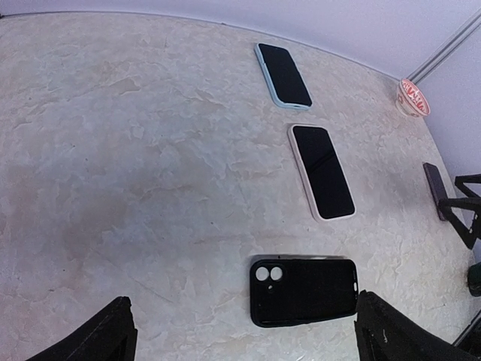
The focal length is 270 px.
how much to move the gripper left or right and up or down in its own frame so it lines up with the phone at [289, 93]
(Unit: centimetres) right by 8.0 and up by 3.3
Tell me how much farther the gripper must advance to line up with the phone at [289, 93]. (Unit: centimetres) 37.3
